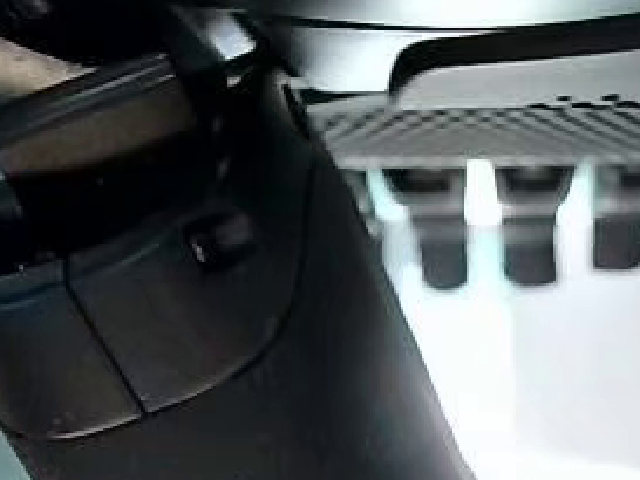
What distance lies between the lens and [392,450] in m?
0.07

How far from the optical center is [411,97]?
0.08 metres

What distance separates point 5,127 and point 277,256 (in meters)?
0.02

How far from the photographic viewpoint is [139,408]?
0.06 metres

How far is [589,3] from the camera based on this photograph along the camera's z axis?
2.08 inches

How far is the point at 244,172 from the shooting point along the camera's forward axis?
64 millimetres

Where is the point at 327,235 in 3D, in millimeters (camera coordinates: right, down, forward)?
(1, 0, 68)

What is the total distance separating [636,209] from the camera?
5.37 inches

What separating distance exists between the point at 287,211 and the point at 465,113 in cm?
2.8

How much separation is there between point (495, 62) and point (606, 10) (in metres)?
0.01

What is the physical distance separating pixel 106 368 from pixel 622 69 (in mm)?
51

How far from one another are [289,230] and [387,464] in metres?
0.02

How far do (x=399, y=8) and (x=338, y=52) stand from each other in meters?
0.01

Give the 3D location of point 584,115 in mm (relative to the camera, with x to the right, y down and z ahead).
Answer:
(31, -14, 82)

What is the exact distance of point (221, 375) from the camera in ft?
0.20

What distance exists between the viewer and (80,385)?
62 mm

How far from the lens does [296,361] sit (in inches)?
2.48

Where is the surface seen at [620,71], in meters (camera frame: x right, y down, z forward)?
(0.026, -0.015, 0.062)
